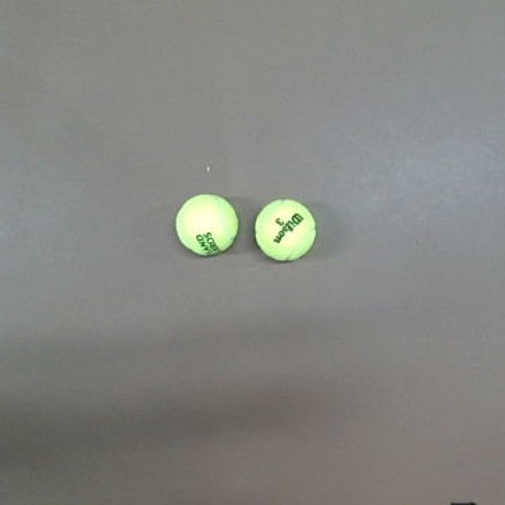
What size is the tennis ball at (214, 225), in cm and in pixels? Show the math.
Real span ≈ 6.9 cm
Edge pixels: (175, 225), (238, 225)
Apparent span = 238 − 175 = 63 px
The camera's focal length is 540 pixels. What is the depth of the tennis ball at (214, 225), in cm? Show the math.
Depth = focal length × real span ÷ apparent span = 540 × 6.9 ÷ 63 = 59.1 cm
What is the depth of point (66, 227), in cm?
65.0
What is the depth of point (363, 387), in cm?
66.8
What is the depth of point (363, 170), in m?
0.63
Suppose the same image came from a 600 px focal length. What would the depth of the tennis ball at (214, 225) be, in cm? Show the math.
Depth = focal length × real span ÷ apparent span = 600 × 6.9 ÷ 63 = 65.7 cm
